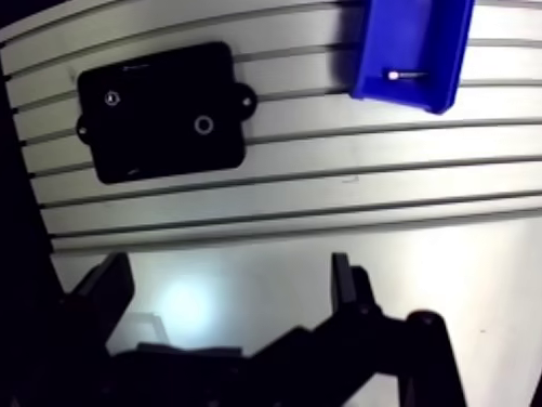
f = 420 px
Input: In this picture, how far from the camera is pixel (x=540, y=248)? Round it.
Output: 49 cm.
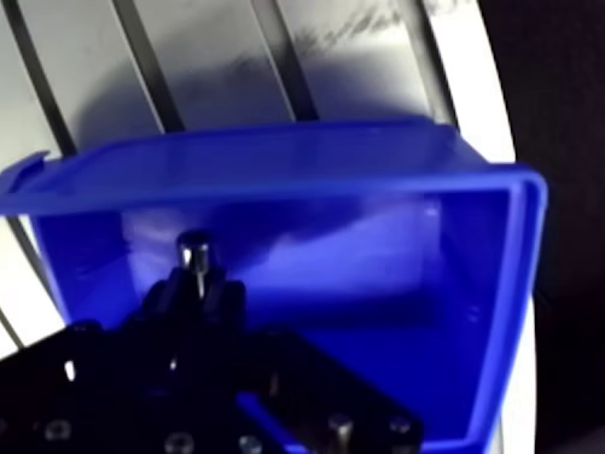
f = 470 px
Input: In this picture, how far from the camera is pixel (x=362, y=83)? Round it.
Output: 16 cm.
